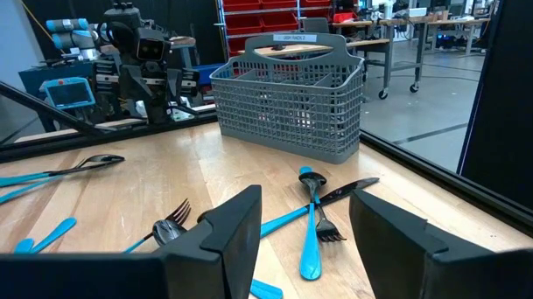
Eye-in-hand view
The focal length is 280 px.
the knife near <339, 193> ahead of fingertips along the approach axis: 25.3 cm.
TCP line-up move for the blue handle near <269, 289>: 2.3 cm to the left / 16.2 cm down.
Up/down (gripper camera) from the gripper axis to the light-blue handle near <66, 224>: Down.
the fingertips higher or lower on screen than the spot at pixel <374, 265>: Higher.
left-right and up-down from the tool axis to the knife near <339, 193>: 6.9 cm to the right / 14.4 cm down.
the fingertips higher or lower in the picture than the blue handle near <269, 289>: Higher.
